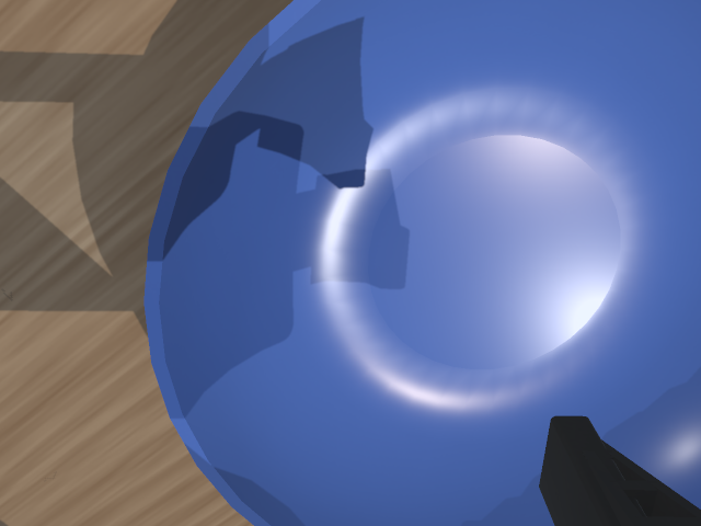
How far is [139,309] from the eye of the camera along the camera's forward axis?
0.598 feet

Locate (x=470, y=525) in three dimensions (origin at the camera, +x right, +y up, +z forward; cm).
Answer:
(3.3, -7.2, 18.7)

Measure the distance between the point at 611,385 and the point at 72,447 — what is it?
0.156 m

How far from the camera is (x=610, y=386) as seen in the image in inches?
7.49

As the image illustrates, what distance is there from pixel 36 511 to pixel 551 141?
0.602 ft

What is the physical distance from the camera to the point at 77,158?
16.5 centimetres

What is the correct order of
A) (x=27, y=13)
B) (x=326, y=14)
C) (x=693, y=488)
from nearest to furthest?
(x=326, y=14) → (x=27, y=13) → (x=693, y=488)

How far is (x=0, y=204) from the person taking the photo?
0.554ft

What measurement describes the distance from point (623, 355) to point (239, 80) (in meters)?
0.131

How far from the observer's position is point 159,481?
205 mm

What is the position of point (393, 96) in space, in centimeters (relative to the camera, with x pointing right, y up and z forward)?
(1.0, 3.8, 15.5)

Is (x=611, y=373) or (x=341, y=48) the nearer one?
(x=341, y=48)

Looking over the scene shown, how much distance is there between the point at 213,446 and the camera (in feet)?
0.514

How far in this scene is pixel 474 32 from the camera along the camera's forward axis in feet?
0.479

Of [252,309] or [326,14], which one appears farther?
[252,309]

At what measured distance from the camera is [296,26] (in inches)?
4.72

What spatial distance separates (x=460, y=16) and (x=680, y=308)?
0.099 meters

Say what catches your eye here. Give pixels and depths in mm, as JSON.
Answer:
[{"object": "bowl", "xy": [435, 258], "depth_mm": 176}]
